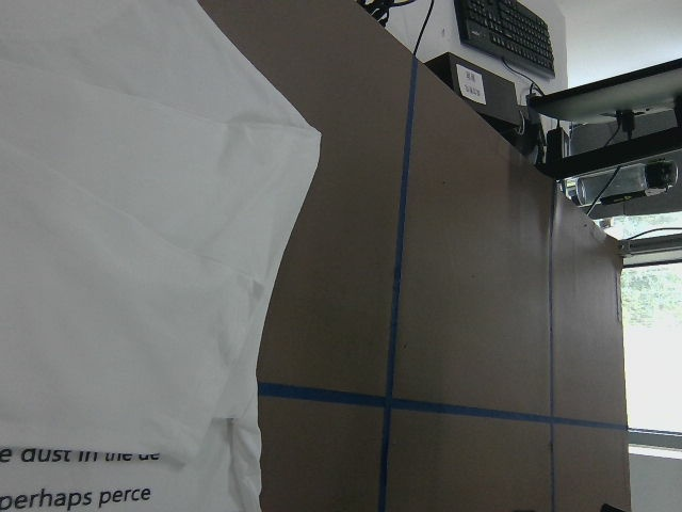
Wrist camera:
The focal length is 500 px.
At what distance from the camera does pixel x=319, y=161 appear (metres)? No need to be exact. roughly 0.45m
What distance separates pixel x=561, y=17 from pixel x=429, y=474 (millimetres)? roughly 1362mm
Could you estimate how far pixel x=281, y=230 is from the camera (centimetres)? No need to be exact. roughly 40cm
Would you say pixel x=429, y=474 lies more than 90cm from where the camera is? nope
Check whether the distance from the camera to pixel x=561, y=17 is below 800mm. nope
